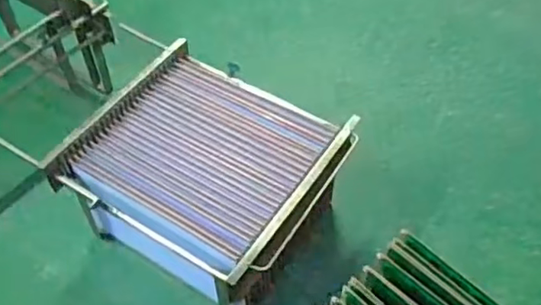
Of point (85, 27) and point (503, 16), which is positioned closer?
point (85, 27)

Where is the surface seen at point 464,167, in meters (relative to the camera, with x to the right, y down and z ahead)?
(0.472, 0.035, 1.457)

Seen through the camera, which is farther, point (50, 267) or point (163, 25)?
point (163, 25)

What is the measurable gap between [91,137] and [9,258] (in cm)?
34.0

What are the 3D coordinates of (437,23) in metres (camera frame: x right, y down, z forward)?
(0.511, -0.395, 1.838)

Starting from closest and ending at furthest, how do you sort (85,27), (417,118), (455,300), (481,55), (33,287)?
(455,300) → (33,287) → (85,27) → (417,118) → (481,55)

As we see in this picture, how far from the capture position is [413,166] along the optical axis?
1484mm

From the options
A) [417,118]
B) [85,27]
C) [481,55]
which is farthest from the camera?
[481,55]

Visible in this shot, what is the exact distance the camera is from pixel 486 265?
125.6 centimetres

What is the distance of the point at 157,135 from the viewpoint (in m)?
1.185

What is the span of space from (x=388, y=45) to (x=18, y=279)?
3.827ft

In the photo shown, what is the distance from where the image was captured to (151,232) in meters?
1.061

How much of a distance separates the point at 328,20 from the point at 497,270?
37.26 inches

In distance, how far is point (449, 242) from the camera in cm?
128.3

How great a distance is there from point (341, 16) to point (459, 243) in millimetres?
871

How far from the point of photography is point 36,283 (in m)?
1.233

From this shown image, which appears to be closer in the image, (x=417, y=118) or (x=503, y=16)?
(x=417, y=118)

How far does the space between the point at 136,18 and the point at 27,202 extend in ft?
2.334

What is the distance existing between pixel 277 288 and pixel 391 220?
0.340 m

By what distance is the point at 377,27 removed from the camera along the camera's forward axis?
5.980 ft

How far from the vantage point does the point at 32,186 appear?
1.383 metres

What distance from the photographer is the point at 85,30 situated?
1.412 metres

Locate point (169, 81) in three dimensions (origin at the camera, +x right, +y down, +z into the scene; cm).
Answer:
(-21.3, -14.8, 125.0)
